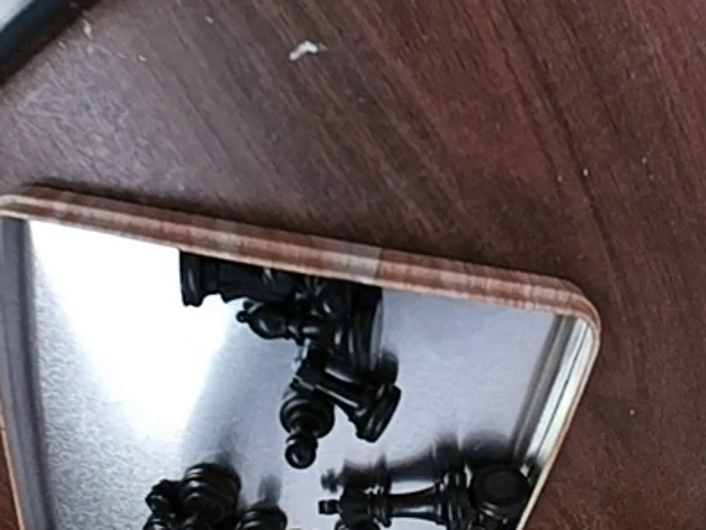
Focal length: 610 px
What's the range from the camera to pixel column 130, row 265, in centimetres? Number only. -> 15.7
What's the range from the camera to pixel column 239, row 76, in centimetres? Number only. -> 13.9
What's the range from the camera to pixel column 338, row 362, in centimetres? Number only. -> 15.9
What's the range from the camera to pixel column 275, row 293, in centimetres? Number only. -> 15.2
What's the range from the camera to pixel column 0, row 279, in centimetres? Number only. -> 15.2
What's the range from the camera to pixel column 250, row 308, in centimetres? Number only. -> 15.8
